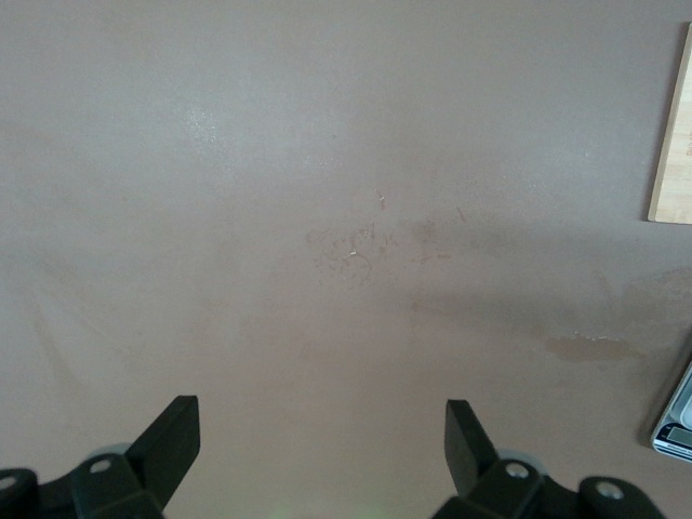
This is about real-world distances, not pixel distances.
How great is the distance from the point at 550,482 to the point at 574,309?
541 mm

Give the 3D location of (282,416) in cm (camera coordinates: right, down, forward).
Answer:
(-10.2, 23.3, 63.9)

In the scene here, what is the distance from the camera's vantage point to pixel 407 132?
0.545 meters

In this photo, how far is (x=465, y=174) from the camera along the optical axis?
551mm

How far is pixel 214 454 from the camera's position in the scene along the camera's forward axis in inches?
25.97

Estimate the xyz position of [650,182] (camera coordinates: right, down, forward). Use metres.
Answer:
(0.391, -0.107, 0.540)

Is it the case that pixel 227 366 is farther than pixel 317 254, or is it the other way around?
pixel 227 366

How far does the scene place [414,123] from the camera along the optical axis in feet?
1.778

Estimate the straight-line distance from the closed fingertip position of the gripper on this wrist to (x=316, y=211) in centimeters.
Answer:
43.1

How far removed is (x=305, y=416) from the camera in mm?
637

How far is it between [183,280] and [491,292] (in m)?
0.438

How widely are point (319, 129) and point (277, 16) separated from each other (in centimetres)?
14.6

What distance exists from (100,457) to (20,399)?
732mm

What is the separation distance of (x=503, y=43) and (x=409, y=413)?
0.520m

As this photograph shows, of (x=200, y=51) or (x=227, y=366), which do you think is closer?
(x=200, y=51)

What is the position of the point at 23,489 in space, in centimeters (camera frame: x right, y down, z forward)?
(-7.4, 5.1, 9.5)

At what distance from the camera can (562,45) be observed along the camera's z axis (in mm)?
513

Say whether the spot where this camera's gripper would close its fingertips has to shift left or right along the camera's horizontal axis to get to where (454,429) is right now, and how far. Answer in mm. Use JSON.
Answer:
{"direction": "right", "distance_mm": 45}

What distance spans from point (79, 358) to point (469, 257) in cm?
60.3

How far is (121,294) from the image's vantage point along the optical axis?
24.10 inches

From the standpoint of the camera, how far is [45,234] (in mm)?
598

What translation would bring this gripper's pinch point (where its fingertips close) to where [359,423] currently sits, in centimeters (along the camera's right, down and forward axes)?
(2.6, 17.9, 46.9)

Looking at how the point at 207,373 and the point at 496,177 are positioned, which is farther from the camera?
the point at 207,373

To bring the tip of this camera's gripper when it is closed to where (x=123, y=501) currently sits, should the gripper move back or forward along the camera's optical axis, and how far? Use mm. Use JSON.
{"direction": "back", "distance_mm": 80}

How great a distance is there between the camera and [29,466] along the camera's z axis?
2.248 feet
